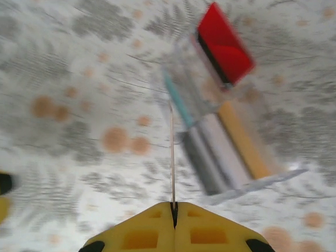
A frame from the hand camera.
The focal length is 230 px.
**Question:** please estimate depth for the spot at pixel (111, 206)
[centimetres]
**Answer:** The depth is 32.7 cm.

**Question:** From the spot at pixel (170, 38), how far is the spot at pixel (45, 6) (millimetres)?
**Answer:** 258 mm or so.

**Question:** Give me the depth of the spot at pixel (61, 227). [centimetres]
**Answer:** Somewhere near 33.2 cm.

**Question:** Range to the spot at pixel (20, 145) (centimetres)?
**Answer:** It's roughly 37.5 cm from the lens.

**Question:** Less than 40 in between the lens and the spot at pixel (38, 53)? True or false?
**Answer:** True

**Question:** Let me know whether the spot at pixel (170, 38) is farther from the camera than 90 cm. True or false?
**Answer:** False

